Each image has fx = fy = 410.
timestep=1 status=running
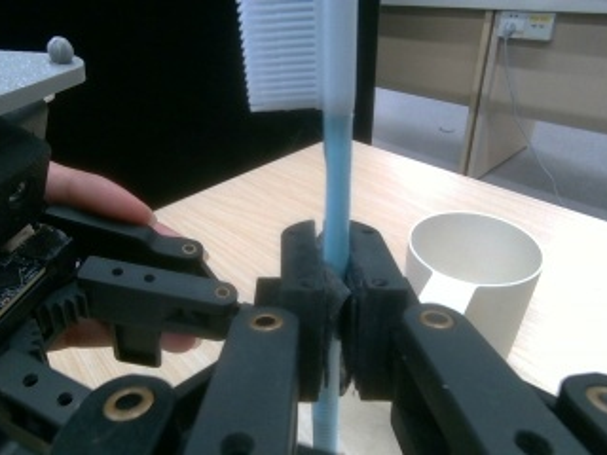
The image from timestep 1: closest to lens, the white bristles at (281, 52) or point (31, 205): white bristles at (281, 52)
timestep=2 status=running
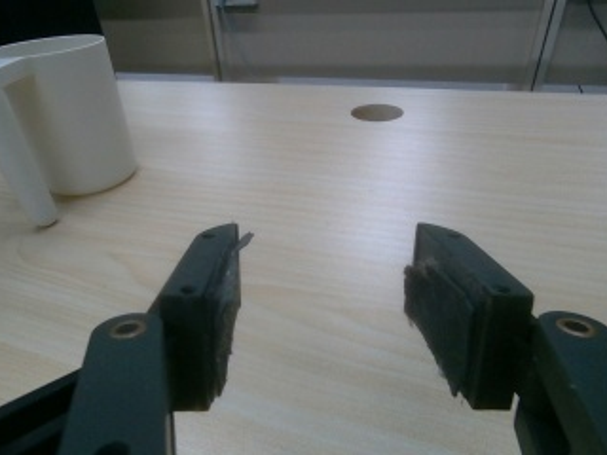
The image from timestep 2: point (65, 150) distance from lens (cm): 27
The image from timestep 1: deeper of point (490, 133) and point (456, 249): point (490, 133)
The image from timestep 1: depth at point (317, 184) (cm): 51
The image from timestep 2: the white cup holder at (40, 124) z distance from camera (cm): 26
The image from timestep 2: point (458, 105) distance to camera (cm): 41
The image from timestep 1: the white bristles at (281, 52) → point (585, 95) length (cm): 158
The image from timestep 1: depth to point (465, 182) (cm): 50
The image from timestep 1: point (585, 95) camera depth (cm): 132
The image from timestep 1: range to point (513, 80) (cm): 142
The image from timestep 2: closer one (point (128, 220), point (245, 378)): point (245, 378)
